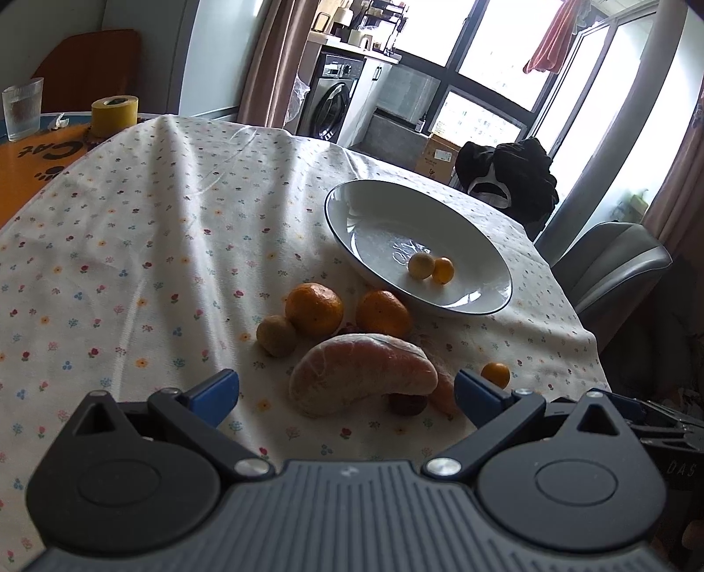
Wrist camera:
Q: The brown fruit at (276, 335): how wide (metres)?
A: 0.028 metres
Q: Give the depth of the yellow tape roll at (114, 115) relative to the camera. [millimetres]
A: 338 millimetres
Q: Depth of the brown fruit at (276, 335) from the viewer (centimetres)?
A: 20.3 centimetres
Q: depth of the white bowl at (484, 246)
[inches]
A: 14.3 inches
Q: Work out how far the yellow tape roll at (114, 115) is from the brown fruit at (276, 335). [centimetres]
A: 43.9 centimetres
